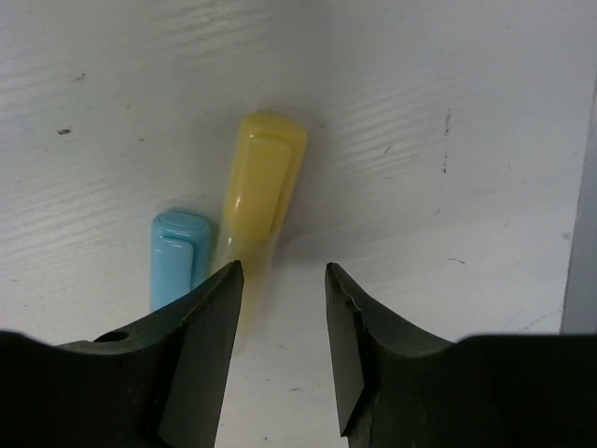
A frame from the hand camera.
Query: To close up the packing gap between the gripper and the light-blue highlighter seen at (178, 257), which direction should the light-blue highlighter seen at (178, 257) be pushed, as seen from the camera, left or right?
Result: right
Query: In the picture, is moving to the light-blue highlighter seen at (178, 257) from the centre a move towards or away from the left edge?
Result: towards
